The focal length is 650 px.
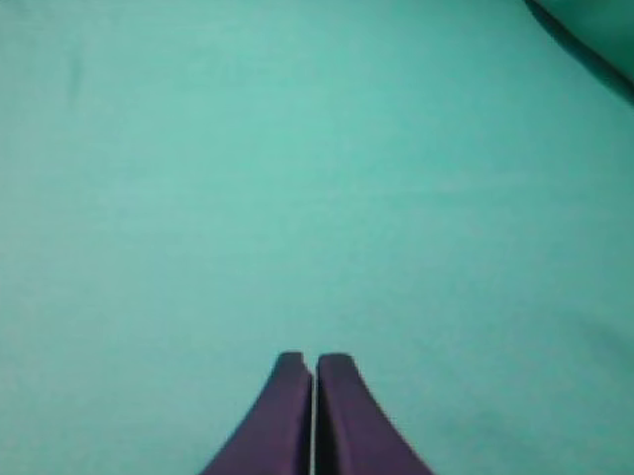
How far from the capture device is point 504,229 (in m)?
0.334

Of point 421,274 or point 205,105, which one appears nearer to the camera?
point 421,274

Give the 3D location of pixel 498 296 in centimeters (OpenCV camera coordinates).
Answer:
(8.2, 2.7, 30.1)

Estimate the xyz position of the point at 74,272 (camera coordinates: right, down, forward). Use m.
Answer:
(-0.117, 0.017, 0.318)

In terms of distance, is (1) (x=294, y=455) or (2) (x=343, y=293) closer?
(1) (x=294, y=455)

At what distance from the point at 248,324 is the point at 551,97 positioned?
0.271m

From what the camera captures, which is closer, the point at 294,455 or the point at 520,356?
the point at 294,455

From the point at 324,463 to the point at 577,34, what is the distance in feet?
1.613

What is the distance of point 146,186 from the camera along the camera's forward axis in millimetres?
369

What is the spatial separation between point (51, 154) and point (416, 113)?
22.9 centimetres

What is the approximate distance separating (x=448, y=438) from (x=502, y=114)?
0.241 metres

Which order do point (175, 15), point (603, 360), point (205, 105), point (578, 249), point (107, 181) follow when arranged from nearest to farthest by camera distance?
point (603, 360) → point (578, 249) → point (107, 181) → point (205, 105) → point (175, 15)

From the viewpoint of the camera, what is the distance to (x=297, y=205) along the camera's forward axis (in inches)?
13.89

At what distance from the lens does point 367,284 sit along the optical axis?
1.008ft

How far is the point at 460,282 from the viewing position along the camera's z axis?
1.007 feet

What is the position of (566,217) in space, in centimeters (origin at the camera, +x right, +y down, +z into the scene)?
(12.9, -1.1, 34.0)

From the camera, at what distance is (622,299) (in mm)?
298

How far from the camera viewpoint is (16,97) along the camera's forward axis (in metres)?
0.453

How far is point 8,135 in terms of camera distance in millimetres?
412

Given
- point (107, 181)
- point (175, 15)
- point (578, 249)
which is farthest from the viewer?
point (175, 15)

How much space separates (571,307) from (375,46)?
28.4 cm

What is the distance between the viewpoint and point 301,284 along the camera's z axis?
1.011 ft

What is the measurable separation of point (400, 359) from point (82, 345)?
0.135 m
